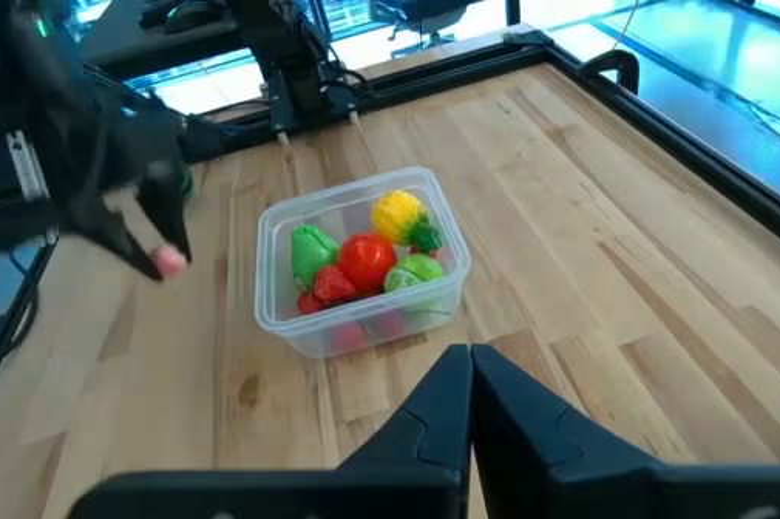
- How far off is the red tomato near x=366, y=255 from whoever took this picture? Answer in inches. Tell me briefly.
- The red tomato near x=366, y=255 lies at roughly 17.0 inches from the camera.
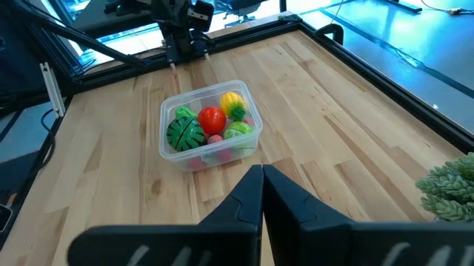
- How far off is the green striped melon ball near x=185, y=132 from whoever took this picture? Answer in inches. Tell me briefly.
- The green striped melon ball near x=185, y=132 lies at roughly 15.1 inches from the camera.
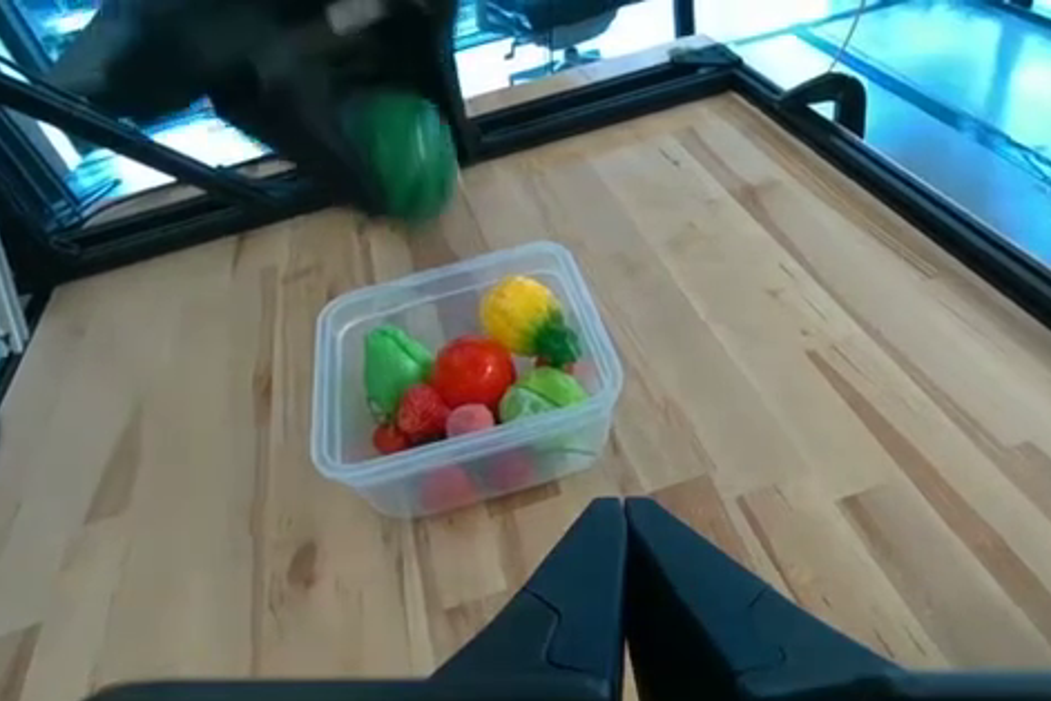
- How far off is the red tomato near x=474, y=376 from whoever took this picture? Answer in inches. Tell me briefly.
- The red tomato near x=474, y=376 lies at roughly 17.0 inches from the camera.
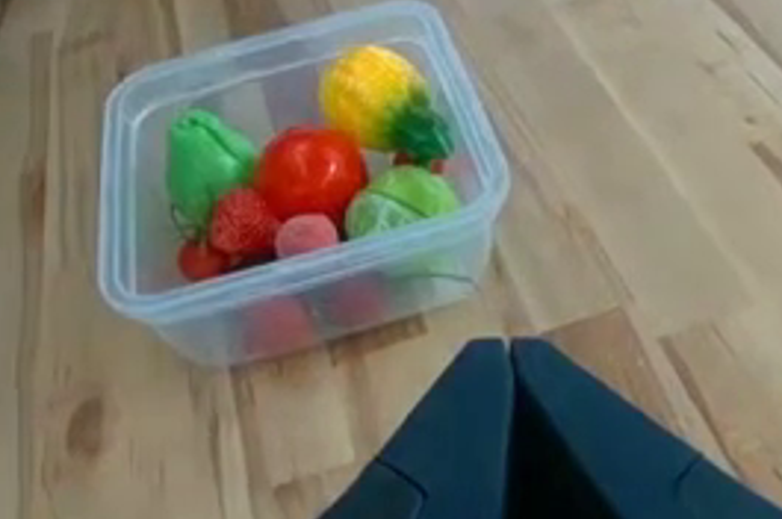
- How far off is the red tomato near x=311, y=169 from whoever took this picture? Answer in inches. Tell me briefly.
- The red tomato near x=311, y=169 lies at roughly 17.0 inches from the camera.
